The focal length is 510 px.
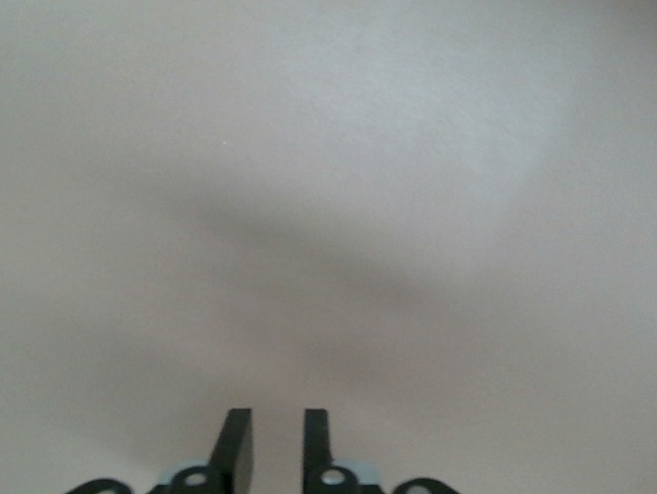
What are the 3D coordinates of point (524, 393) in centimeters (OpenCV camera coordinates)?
(19.1, 14.3, 50.2)

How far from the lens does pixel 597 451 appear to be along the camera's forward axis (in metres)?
0.51

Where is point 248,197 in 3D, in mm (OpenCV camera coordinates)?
(-77, -47, 482)

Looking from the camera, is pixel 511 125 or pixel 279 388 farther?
pixel 279 388

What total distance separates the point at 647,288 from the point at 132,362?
19.99 inches

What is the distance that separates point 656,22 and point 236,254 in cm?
41.9

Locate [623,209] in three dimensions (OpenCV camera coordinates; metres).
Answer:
(0.266, -0.034, 0.465)

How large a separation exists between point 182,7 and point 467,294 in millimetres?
376

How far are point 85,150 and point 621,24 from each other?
19.56 inches

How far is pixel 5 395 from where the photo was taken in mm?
538

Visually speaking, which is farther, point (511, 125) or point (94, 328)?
point (94, 328)

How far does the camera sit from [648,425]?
1.644ft

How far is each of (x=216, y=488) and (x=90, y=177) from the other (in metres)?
0.45

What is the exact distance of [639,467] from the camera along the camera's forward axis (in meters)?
0.51

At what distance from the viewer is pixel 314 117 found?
46.6 centimetres

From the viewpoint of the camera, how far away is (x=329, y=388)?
0.51 metres

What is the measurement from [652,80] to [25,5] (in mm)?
572

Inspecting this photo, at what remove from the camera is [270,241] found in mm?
488

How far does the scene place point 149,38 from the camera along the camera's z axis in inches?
18.26

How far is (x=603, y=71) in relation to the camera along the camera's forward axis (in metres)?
0.44

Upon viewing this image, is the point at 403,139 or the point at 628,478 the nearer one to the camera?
the point at 403,139
